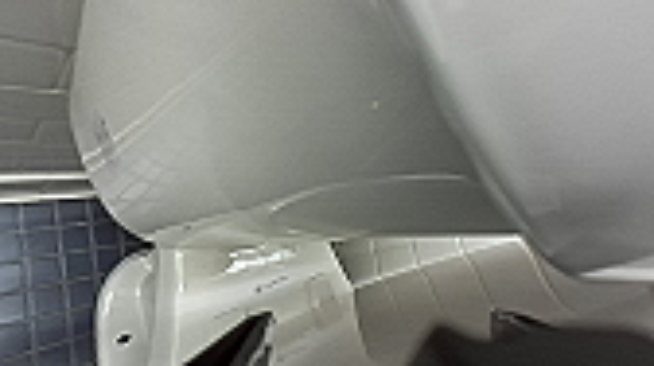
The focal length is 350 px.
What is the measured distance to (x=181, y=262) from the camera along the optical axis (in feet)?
1.264

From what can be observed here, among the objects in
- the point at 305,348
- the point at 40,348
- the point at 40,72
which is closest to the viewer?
the point at 40,72

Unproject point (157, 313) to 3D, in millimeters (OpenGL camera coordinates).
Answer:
(-177, -131, -372)

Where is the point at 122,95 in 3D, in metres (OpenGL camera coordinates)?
(-0.127, 0.062, -0.219)

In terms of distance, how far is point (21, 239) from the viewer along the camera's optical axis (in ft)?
1.992

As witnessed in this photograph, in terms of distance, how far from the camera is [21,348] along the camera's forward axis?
580mm

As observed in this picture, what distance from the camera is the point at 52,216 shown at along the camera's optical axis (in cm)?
63.7

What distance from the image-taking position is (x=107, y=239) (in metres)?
0.687

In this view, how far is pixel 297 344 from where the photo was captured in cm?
44.7

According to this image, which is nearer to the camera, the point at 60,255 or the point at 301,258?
the point at 301,258

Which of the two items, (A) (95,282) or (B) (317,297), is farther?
(A) (95,282)

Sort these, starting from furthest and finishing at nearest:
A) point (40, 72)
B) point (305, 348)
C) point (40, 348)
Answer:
point (40, 348) > point (305, 348) > point (40, 72)

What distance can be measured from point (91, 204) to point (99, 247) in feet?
0.282

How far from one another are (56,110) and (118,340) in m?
0.437

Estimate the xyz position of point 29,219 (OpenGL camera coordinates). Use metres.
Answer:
(-0.524, -0.050, -0.616)

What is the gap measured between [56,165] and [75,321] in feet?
0.941

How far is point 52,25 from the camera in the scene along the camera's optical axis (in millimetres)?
286

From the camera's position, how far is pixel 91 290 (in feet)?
2.141

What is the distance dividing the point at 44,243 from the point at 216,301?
0.450 meters

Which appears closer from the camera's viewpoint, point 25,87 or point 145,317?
point 25,87

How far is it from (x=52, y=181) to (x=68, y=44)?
15.93 inches

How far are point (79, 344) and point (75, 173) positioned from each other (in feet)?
1.015

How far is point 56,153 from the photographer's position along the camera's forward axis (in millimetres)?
521
